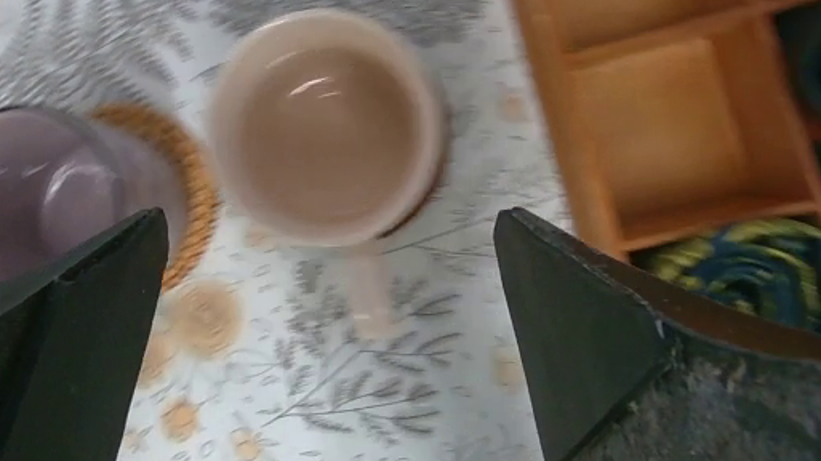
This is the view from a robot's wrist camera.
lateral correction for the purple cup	Left
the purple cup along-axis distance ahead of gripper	10 cm
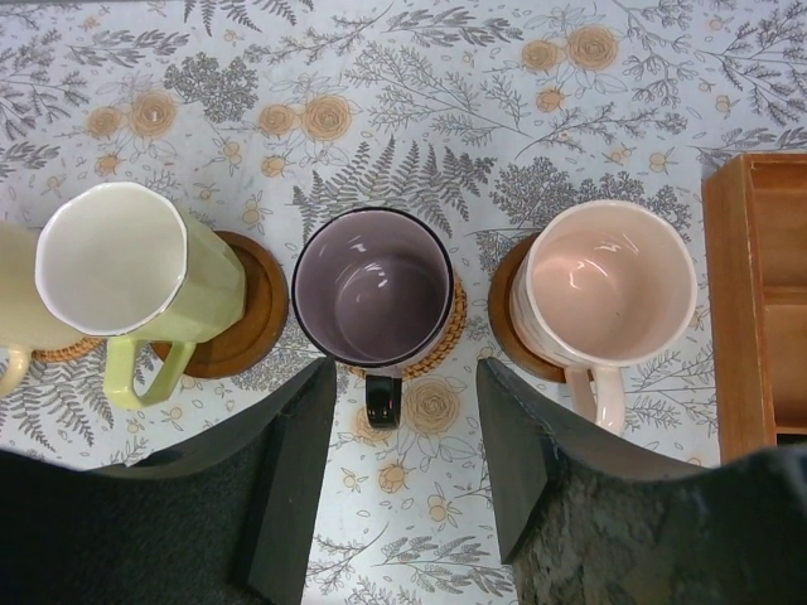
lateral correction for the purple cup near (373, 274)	Left
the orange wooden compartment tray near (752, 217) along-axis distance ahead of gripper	16 cm
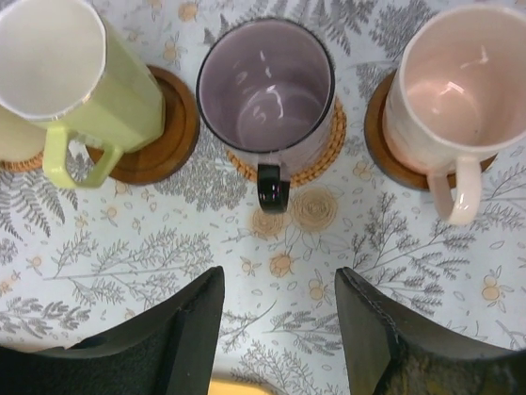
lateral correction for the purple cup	Left
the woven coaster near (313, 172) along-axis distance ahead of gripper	16 cm
